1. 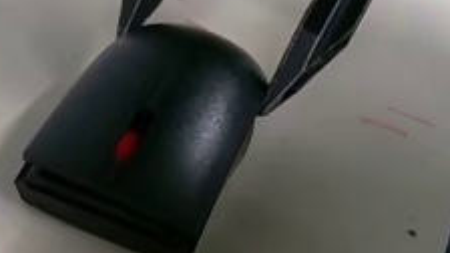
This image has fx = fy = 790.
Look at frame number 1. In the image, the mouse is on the left.
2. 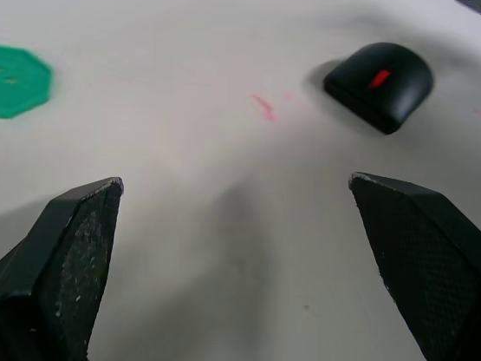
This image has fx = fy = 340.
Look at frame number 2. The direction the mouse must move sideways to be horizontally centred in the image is left.
